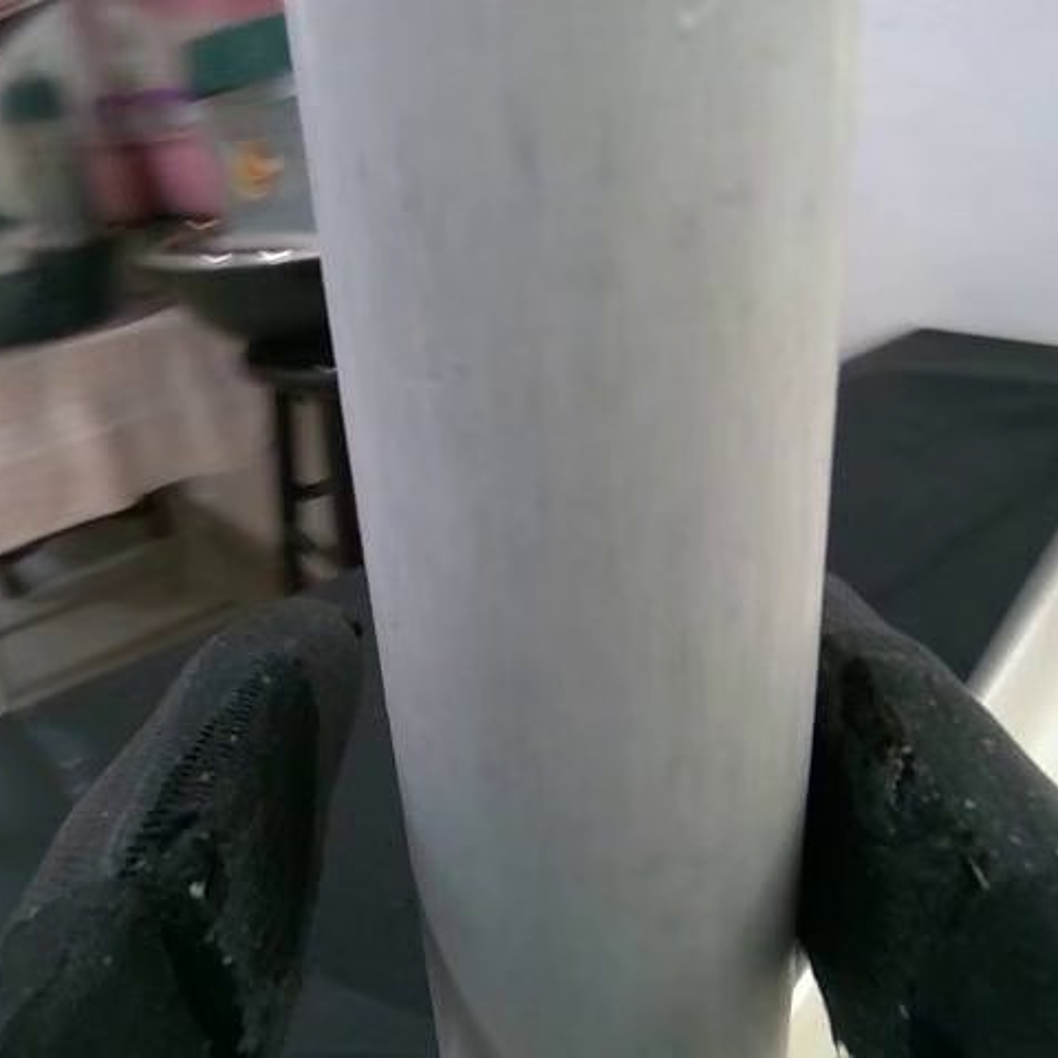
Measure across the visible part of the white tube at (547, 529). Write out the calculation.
Physical size ~ 3.3 cm
Endpoints: (364, 529), (823, 529)
Apparent size = 823 - 364 = 459 px
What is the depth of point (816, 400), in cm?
6.0
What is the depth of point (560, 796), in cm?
6.2
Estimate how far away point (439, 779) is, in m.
0.068
